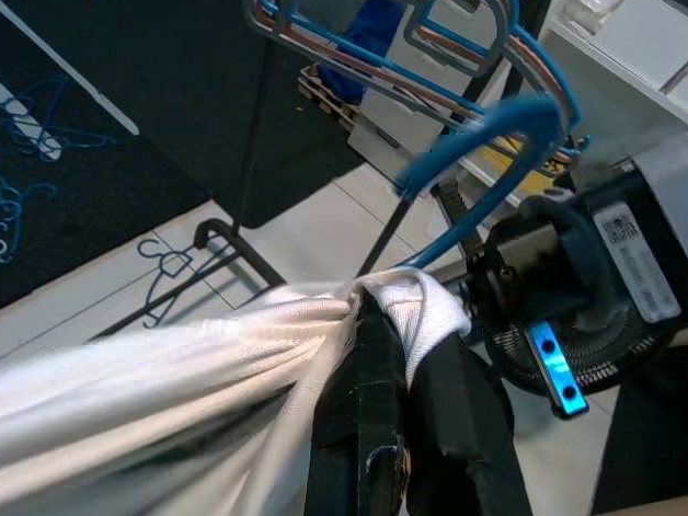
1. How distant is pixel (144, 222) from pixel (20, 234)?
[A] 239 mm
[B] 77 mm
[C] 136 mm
A
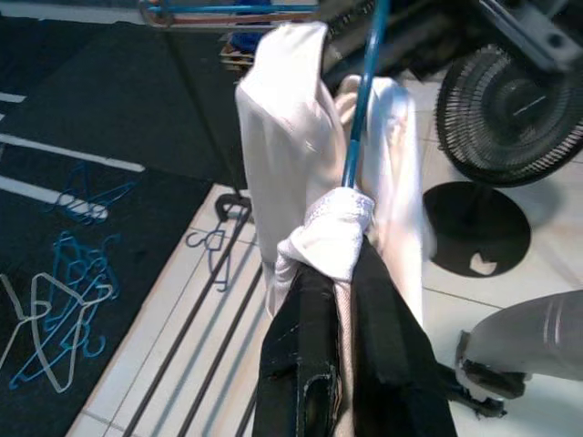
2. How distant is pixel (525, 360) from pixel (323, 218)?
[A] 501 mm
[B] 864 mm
A
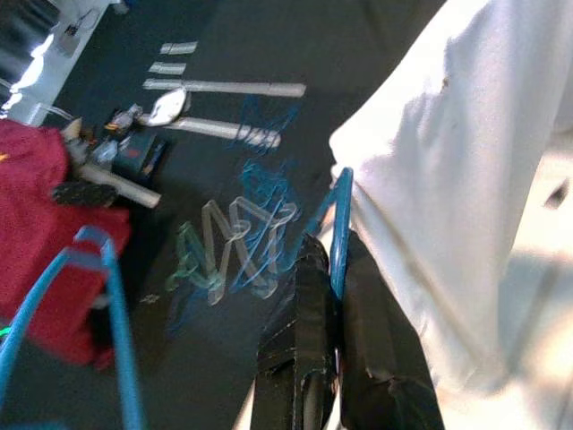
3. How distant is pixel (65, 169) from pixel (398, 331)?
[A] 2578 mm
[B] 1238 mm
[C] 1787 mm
B
